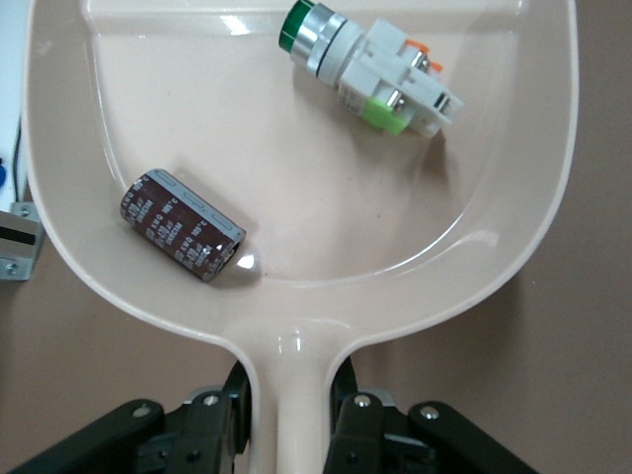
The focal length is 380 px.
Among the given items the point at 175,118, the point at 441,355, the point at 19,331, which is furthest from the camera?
the point at 19,331

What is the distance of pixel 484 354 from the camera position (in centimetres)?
28.4

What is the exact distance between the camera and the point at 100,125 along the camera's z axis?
20.1 centimetres

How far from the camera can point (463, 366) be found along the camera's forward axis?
0.934 feet

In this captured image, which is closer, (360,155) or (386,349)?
(360,155)

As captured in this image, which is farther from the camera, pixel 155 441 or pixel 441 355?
pixel 441 355

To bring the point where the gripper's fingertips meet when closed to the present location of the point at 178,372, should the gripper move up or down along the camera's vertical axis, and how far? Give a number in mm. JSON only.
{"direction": "down", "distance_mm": 43}

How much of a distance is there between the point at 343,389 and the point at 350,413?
0.66 inches

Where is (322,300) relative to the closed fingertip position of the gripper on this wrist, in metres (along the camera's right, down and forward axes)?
(0.012, -0.035, 0.014)

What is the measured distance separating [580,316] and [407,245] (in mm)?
180

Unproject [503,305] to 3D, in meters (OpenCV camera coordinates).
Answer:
(0.140, 0.049, 0.289)

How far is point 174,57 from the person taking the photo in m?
0.204

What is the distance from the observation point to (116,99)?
0.668 ft

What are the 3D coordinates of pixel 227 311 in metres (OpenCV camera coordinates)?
(-0.040, 0.031, 0.166)

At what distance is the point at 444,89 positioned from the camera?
0.181 m

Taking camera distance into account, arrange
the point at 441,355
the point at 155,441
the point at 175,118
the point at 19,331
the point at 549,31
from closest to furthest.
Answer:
the point at 155,441, the point at 549,31, the point at 175,118, the point at 441,355, the point at 19,331

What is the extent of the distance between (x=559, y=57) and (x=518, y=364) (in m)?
0.210

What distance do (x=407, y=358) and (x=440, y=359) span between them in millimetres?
25

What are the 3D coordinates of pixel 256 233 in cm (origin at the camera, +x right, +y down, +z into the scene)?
(-3.3, -0.4, 19.9)

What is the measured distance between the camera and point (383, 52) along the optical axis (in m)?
0.182

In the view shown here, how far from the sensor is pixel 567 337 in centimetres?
27.9

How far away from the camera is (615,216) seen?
290 mm

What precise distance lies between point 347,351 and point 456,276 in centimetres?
5.8

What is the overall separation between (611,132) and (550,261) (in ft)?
0.359

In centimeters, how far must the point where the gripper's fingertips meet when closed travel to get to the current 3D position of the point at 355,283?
5.6

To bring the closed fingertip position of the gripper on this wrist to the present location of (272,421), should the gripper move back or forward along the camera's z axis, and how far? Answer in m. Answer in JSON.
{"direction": "back", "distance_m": 0.034}
